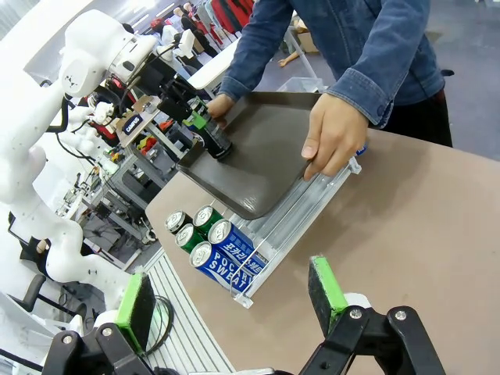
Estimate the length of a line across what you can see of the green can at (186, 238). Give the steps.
True size ≈ 4.8 cm
Edges: (179, 246), (196, 230)
Apparent size = sqrt((196 - 179)^2 + (246 - 230)^2) = 23 px
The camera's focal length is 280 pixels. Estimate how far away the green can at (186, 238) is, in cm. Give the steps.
Distance from the camera = focal length * true size / apparent size = 280 * 4.8 / 23 = 58.4 cm
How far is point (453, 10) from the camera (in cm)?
225.5
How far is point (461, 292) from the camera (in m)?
0.32
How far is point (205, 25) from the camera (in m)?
4.11
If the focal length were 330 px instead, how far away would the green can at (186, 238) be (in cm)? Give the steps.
Distance from the camera = focal length * true size / apparent size = 330 * 4.8 / 23 = 68.9 cm
